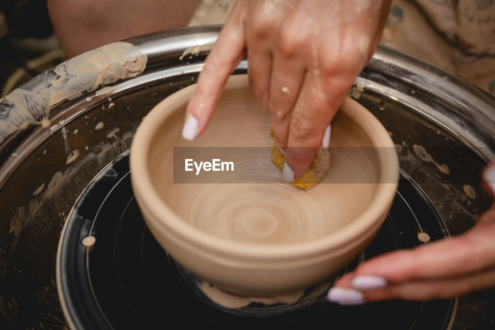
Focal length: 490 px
### Ignore everything else; how wide is the clay-covered sponge at (311,172) in mm?
Approximately 42 millimetres.

### Let me know the length of the pottery wheel. Answer in mm.
258 millimetres end to end.

### The clay-covered sponge at (311,172) from the pottery wheel at (173,291), distance in mm?
About 129 millimetres apart.

